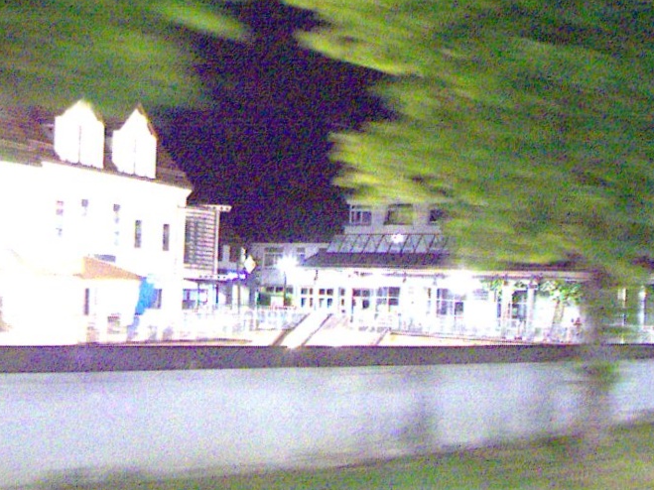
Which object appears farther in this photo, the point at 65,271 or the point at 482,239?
the point at 65,271

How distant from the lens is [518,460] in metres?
9.27

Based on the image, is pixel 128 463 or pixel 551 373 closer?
pixel 128 463

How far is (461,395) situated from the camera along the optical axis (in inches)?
432

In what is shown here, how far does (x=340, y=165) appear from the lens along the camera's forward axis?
11524mm

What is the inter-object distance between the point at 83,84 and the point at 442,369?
686 cm

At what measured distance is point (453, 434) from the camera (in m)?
10.8

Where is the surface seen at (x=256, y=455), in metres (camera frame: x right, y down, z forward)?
(-0.61, 1.75, 8.47)

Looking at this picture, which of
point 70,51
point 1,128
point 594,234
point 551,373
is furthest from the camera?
point 551,373

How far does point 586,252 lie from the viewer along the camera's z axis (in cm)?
994

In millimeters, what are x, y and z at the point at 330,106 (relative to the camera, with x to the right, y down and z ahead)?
(1, -1379, 10581)

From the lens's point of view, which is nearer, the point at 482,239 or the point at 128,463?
the point at 128,463

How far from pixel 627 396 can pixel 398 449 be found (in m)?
5.56

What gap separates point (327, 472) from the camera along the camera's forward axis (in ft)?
26.5

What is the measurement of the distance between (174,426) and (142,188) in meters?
40.2

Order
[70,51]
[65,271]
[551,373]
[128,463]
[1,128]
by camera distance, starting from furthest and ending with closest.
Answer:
1. [65,271]
2. [551,373]
3. [128,463]
4. [1,128]
5. [70,51]

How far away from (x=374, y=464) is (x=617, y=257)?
3245 mm

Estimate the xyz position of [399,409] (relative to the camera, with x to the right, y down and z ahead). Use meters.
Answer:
(0.68, 1.59, 10.18)

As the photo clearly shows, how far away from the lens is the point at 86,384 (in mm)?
7395

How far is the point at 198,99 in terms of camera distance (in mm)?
5755

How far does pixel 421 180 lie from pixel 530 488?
145 inches

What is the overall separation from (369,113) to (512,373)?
3698 millimetres

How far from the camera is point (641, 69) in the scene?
7.97 metres
